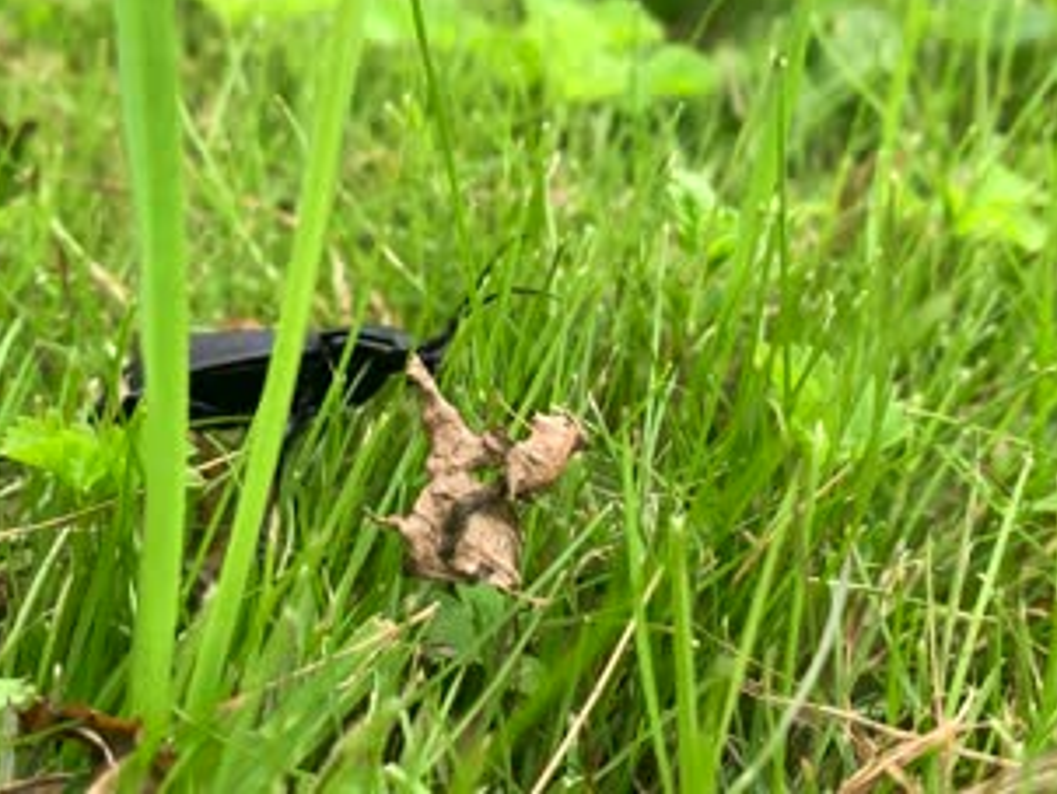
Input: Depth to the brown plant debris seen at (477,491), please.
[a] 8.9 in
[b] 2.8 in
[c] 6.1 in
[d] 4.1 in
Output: [a]
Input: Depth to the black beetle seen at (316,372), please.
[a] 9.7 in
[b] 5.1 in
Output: [a]
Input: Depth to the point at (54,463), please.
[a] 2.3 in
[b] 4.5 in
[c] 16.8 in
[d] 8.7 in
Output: [d]
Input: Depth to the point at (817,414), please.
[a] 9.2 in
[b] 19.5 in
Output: [a]
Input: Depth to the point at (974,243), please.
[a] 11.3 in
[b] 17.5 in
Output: [a]
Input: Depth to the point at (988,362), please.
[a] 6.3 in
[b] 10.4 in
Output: [b]
